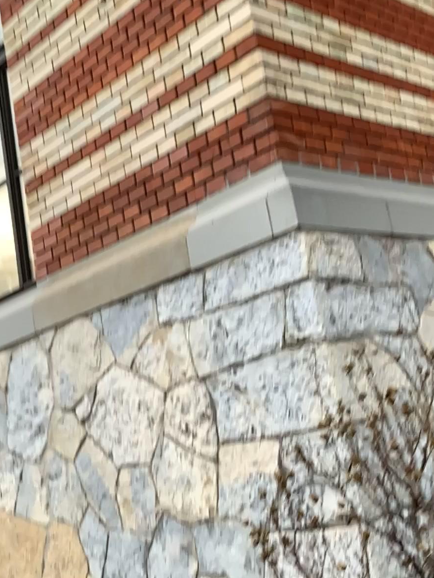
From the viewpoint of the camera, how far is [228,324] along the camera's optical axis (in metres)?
3.13

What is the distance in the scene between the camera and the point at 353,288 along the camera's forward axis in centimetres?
297

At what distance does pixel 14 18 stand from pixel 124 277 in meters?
1.98

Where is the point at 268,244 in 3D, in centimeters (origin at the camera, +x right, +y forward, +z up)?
(20, 299, 17)

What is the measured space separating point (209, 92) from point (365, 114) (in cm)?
76

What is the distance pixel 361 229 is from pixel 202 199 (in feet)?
2.28

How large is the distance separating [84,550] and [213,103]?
2.14 meters

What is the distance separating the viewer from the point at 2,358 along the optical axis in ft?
14.4

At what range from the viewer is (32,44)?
4431mm

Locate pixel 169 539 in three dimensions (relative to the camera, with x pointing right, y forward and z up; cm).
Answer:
(-20, 339, -104)

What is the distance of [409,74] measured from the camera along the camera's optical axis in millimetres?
3962

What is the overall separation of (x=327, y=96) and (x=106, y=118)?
1130mm

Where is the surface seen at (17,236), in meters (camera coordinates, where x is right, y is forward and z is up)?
(-1.14, 4.56, 0.30)

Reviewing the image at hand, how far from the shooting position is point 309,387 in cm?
288

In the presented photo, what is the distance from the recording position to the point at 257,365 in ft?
9.92

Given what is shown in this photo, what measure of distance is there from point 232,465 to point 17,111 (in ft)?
8.34

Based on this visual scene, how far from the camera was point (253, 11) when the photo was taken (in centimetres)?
325

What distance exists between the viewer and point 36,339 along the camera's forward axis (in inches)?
163
